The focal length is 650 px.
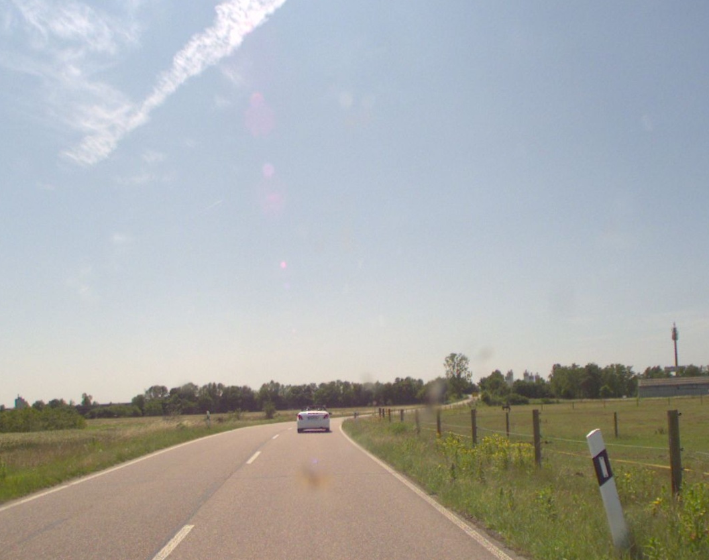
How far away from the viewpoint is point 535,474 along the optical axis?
1167 cm

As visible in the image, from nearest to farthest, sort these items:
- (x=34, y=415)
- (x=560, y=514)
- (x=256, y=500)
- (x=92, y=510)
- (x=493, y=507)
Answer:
(x=560, y=514), (x=493, y=507), (x=92, y=510), (x=256, y=500), (x=34, y=415)

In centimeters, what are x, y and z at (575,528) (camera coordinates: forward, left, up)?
(640, -220, -246)

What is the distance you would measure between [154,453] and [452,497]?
12.9 metres

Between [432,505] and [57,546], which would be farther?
[432,505]

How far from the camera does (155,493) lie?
1021 centimetres

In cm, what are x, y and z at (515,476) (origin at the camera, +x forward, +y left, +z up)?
(1118, -278, -340)

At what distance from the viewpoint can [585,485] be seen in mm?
9771

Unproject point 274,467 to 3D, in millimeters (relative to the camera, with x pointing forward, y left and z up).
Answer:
(14491, 1890, -4282)

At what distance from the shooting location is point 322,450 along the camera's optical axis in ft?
64.0

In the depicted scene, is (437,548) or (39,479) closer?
(437,548)

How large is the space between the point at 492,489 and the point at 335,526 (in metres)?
2.87

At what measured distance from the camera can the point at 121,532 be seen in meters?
7.08

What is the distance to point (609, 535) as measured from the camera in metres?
5.63

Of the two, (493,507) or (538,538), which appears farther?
(493,507)

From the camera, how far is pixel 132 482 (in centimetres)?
1193

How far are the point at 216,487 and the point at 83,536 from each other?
415cm

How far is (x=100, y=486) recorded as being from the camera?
37.5 feet

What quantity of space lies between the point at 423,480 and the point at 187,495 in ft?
13.5

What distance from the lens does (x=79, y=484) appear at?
12.0m

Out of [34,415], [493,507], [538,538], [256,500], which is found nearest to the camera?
[538,538]

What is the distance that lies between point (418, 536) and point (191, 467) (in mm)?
9153

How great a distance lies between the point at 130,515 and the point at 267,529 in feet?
7.19
